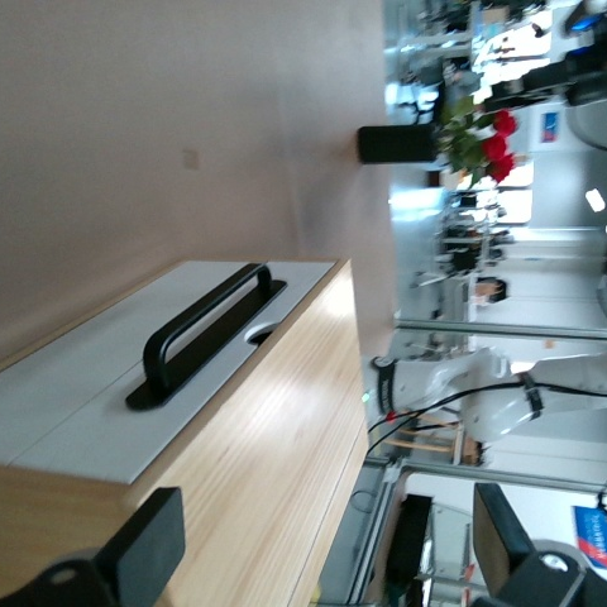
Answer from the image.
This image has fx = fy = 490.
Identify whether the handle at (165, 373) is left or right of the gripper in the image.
Confirmed: left.
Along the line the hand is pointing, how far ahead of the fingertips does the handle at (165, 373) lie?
Roughly 6.0 inches.
